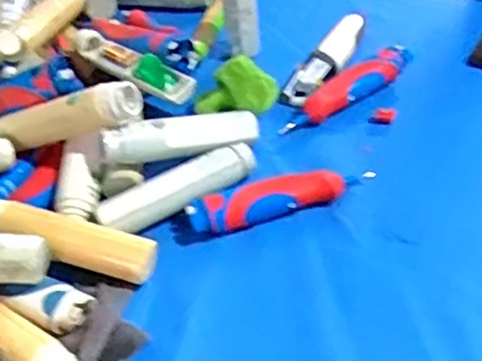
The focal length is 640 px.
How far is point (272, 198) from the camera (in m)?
0.501
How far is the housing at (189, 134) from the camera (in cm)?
54.1
